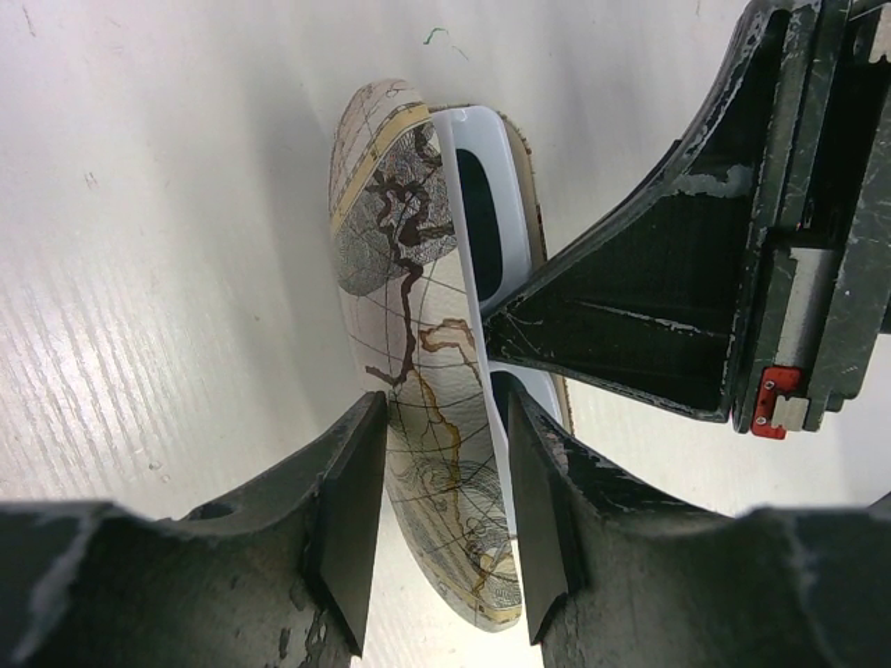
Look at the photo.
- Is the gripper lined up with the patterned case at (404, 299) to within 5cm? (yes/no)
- yes
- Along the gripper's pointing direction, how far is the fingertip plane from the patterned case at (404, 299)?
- about 9mm
